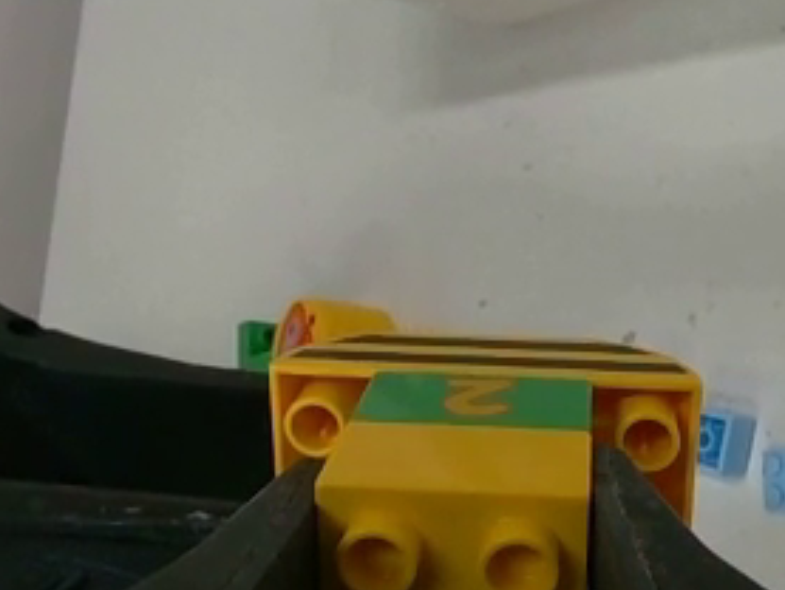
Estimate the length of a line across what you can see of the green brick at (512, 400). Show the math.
Physical size ~ 3.0 cm
Opposite edges: (367, 395), (591, 404)
Size in the image = sqrt((591 - 367)**2 + (404 - 395)**2) = 224 px
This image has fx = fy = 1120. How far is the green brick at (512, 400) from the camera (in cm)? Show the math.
Distance = focal length * physical size / size in the image = 1120 * 3.0 / 224 = 15.0 cm
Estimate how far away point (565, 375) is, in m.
0.16
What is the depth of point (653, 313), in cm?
32.8
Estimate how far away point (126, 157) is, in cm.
65.4
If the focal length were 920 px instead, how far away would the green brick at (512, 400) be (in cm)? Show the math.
Distance = focal length * physical size / size in the image = 920 * 3.0 / 224 = 12.3 cm
